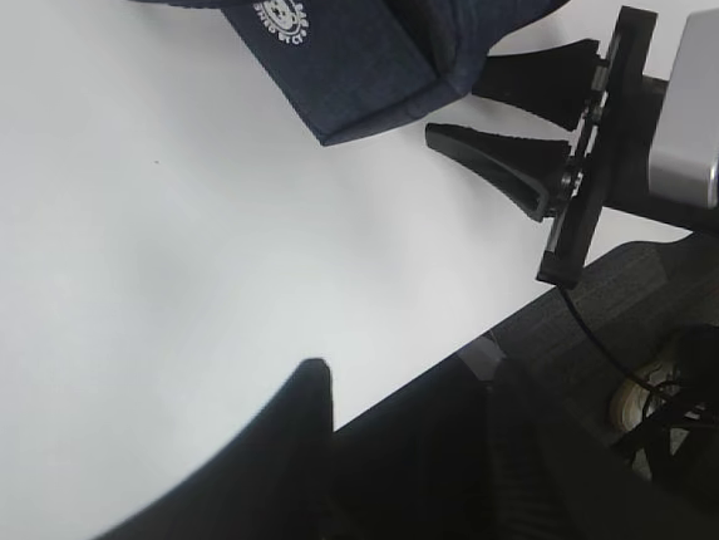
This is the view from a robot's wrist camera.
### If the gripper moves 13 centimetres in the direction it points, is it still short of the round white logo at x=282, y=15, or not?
Yes

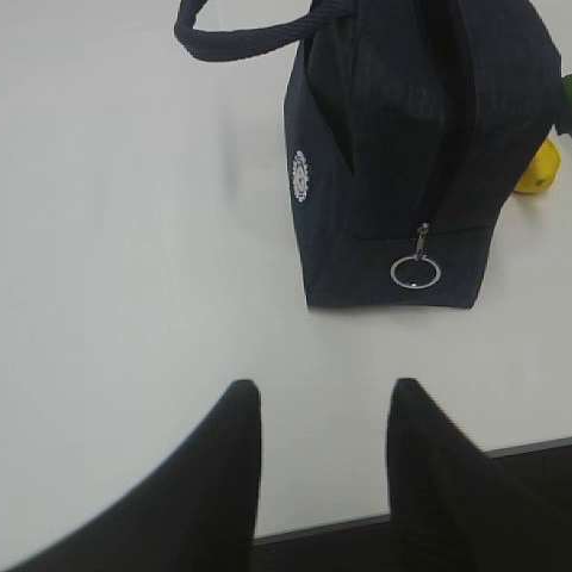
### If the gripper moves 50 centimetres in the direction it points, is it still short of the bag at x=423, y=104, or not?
No

